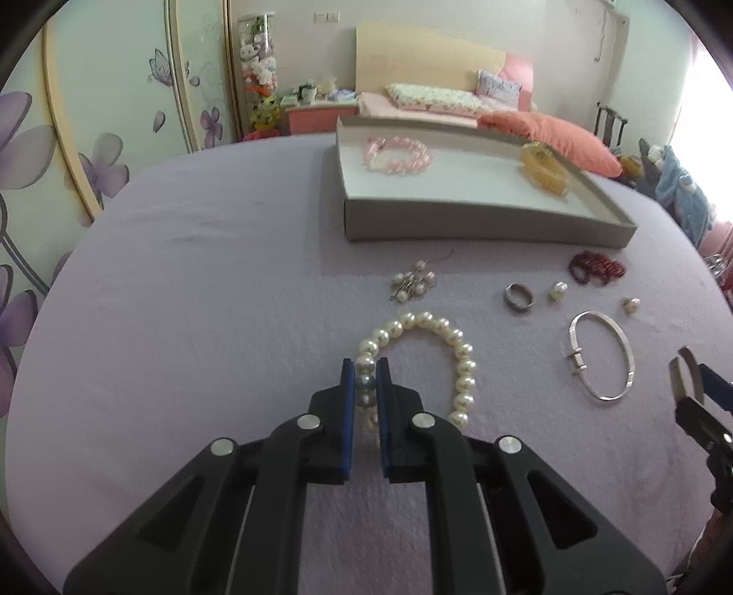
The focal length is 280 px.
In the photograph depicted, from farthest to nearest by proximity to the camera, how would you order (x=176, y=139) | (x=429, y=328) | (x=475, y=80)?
(x=475, y=80)
(x=176, y=139)
(x=429, y=328)

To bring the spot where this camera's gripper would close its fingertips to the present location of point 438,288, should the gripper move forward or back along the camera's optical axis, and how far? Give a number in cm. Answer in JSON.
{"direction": "forward", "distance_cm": 4.1}

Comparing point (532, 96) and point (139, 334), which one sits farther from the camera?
point (532, 96)

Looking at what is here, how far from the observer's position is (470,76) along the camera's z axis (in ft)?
5.082

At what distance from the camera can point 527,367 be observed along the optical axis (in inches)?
5.43

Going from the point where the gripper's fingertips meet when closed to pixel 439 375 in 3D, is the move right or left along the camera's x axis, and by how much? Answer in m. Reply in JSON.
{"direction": "right", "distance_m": 0.038}

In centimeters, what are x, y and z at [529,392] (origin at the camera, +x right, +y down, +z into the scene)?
(8.9, 5.1, 12.8)

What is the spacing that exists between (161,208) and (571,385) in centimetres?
38.2

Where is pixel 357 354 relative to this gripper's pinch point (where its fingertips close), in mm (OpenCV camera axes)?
(-4, -6, 11)

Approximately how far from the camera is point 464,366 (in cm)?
13.4

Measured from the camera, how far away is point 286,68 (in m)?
1.444

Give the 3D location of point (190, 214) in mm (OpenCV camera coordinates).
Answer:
(-163, -79, 218)

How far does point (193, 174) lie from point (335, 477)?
13.87 inches

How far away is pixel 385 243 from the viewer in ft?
0.639

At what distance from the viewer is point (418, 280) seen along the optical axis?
0.564 ft

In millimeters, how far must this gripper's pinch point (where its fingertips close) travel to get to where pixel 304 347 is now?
35

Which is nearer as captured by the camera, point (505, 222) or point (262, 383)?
point (262, 383)

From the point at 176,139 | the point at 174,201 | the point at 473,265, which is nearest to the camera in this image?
the point at 473,265

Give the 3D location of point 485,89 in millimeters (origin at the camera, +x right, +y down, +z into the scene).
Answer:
(918, -1598, 1551)

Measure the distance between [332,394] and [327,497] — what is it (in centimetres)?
5.3

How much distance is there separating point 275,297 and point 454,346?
106 mm

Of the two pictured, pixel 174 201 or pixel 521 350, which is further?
pixel 174 201

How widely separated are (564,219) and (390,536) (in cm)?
25.0

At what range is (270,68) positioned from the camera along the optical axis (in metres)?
1.320

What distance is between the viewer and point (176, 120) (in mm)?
868

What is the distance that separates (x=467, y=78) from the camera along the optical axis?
5.142 ft

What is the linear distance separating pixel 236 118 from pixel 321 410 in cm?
225.8
